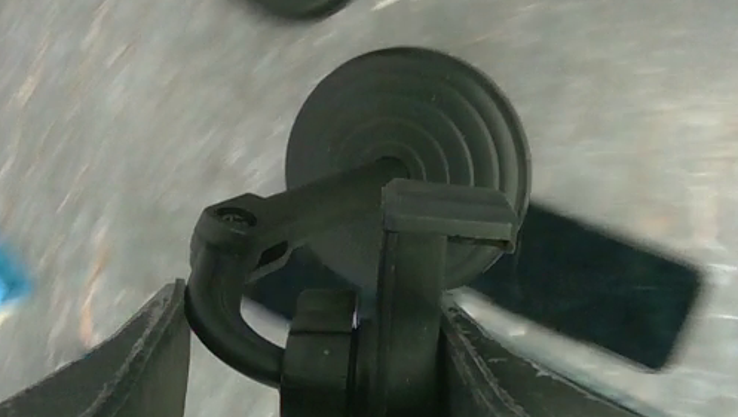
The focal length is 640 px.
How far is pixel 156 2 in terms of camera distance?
443 millimetres

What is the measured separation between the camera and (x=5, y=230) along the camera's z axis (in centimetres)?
47.2

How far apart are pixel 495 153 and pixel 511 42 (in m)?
0.152

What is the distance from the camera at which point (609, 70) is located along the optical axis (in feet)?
1.306

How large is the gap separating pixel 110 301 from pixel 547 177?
1.043 ft

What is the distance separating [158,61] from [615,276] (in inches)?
13.16

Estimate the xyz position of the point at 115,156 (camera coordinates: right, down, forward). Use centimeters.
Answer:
(-18.4, -3.8, 45.4)

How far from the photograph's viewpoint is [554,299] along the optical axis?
0.404m

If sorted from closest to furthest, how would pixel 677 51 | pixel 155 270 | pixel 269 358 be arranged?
pixel 269 358 → pixel 677 51 → pixel 155 270

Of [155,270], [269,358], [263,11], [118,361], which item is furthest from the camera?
[155,270]

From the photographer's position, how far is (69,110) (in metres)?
0.458

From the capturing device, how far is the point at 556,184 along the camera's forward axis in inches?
16.01

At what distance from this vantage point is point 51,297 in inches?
18.46

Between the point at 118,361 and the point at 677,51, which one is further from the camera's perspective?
the point at 677,51

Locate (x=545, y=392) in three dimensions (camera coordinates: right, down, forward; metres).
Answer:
(0.023, 0.025, 0.087)

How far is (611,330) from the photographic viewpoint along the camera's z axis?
39.9cm

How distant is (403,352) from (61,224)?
42.3cm

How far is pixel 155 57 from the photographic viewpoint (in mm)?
445

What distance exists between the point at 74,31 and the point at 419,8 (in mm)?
249

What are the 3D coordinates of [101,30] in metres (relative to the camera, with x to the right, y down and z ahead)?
(-0.192, -0.128, 0.451)

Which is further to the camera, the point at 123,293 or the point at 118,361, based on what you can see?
the point at 123,293

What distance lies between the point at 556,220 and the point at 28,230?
1.240ft

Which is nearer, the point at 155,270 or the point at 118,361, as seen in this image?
the point at 118,361
